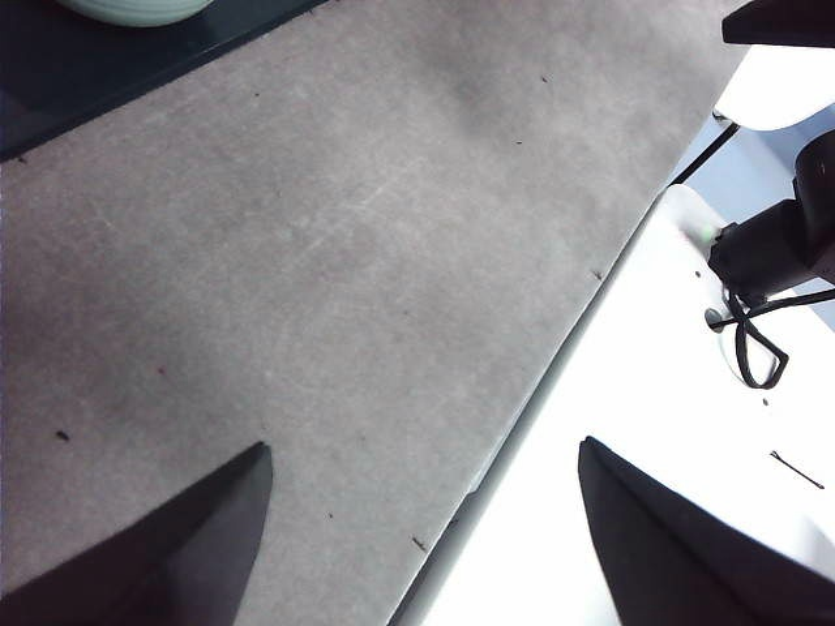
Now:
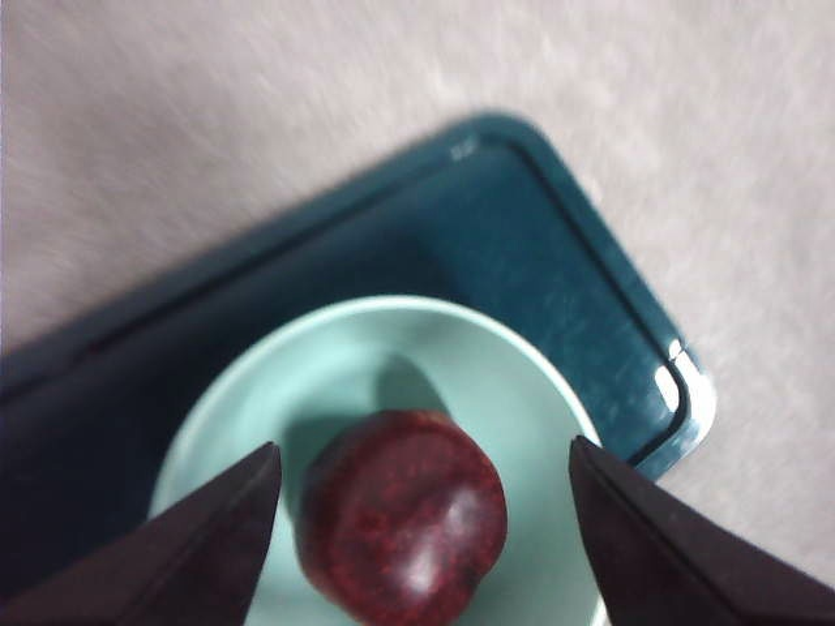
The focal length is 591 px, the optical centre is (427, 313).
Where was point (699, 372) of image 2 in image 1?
out of view
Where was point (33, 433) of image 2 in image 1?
out of view
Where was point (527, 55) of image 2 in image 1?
out of view
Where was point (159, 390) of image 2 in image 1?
out of view
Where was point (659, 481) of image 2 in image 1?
[325, 10]
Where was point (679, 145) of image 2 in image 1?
out of view
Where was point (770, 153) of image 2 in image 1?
out of view
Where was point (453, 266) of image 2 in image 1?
out of view
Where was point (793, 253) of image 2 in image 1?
out of view
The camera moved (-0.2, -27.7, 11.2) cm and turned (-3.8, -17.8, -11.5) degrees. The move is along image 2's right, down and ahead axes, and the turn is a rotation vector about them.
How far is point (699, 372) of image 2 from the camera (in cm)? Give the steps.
Same point in image 1: out of view, so can't triangulate
Depth ~ 24.7 cm
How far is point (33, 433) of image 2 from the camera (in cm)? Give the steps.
Same point in image 1: out of view, so can't triangulate
Depth ~ 18.7 cm
